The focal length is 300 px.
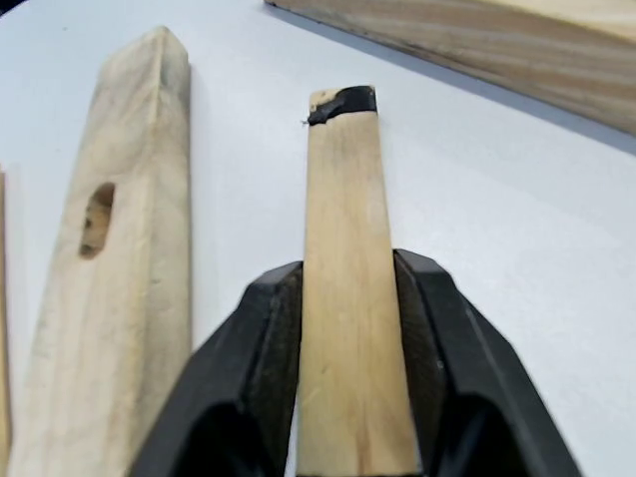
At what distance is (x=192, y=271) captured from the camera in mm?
110

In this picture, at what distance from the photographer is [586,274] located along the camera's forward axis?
0.083 metres

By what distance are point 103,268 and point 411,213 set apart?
4.02 inches

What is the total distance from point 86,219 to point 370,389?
11.2 centimetres

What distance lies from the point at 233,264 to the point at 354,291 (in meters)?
0.047

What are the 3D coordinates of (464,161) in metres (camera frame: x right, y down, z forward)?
(0.053, -0.028, 0.108)

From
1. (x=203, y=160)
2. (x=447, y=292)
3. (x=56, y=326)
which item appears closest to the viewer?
(x=447, y=292)

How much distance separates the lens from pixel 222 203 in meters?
0.120

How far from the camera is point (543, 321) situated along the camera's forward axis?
0.080 m

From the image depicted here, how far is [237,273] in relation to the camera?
0.107 metres

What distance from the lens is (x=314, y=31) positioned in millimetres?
162

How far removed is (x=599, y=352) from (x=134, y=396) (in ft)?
0.398

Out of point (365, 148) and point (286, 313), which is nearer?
point (286, 313)

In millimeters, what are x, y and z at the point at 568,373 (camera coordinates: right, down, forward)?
(65, 35, 73)

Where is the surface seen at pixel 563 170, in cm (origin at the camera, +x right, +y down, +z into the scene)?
(8.2, -2.3, 9.8)

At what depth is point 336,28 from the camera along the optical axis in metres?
0.158

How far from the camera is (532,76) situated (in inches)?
4.20

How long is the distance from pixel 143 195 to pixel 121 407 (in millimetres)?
67

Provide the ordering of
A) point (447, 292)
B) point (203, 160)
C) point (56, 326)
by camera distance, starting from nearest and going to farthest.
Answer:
point (447, 292) → point (56, 326) → point (203, 160)

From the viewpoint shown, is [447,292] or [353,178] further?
[353,178]

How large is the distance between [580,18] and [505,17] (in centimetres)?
2.2

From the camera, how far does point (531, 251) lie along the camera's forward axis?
3.52 inches
